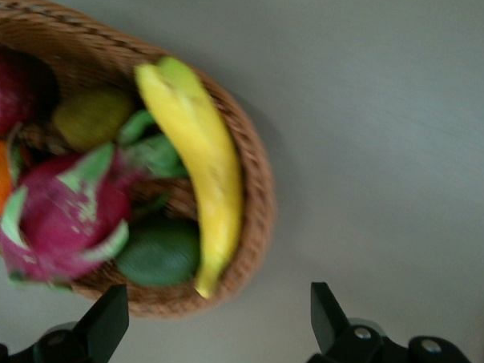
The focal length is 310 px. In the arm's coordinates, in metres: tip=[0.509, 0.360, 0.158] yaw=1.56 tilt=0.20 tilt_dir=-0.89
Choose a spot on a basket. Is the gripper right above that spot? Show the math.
Basket: pixel (258, 198)
Going straight down, the gripper lands at: (244, 217)
Gap right in the picture ≈ 0.012 m
Gap up in the picture ≈ 0.019 m
Picture right, in the arm's axes = (cos(yaw), sin(yaw)) = (cos(1.56), sin(1.56)) = (0.011, 1.000)
Picture up, in the arm's axes = (-sin(yaw), cos(yaw)) = (-1.000, 0.011)
Move = gap right * picture right + gap up * picture up = 0.012 * (0.011, 1.000) + 0.019 * (-1.000, 0.011) = (-0.019, 0.012) m
New position = tip + move = (0.509, 0.360) + (-0.019, 0.012) = (0.490, 0.372) m
Distance to move = sqrt((-0.019)^2 + 0.012^2) = 0.022 m
Lined up (within 0.02 m)? 0.022 >= 0.02, so no
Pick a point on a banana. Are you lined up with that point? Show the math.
Banana: pixel (202, 167)
Going straight down, the gripper lands at: (244, 217)
Gap right in the picture ≈ -0.030 m
Gap up in the picture ≈ 0.047 m
Picture right, in the arm's axes = (cos(yaw), sin(yaw)) = (cos(1.56), sin(1.56)) = (0.011, 1.000)
Picture up, in the arm's axes = (-sin(yaw), cos(yaw)) = (-1.000, 0.011)
Move = gap right * picture right + gap up * picture up = -0.030 * (0.011, 1.000) + 0.047 * (-1.000, 0.011) = (-0.047, -0.029) m
New position = tip + move = (0.509, 0.360) + (-0.047, -0.029) = (0.462, 0.331) m
Distance to move = sqrt((-0.047)^2 + (-0.029)^2) = 0.055 m
Lined up (within 0.02 m)? 0.055 >= 0.02, so no
